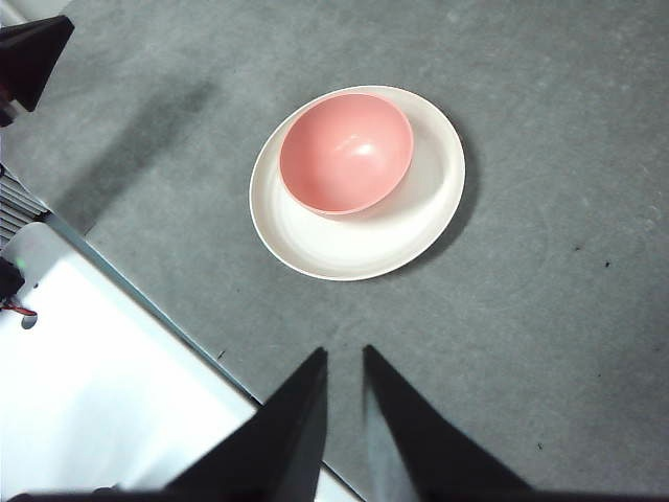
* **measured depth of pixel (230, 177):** 19.7 in
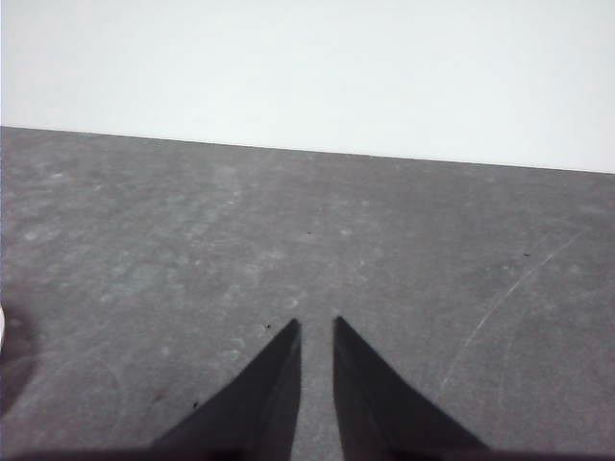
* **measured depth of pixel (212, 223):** 19.4 in
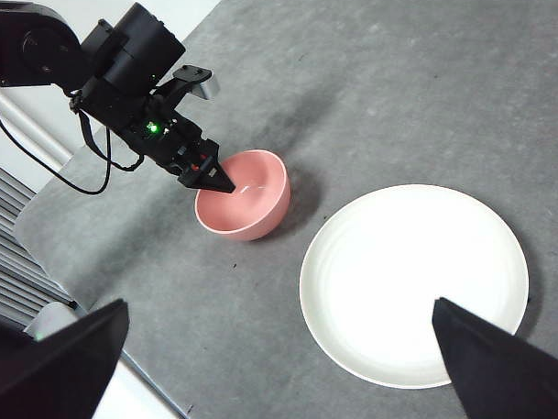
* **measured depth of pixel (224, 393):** 16.2 in
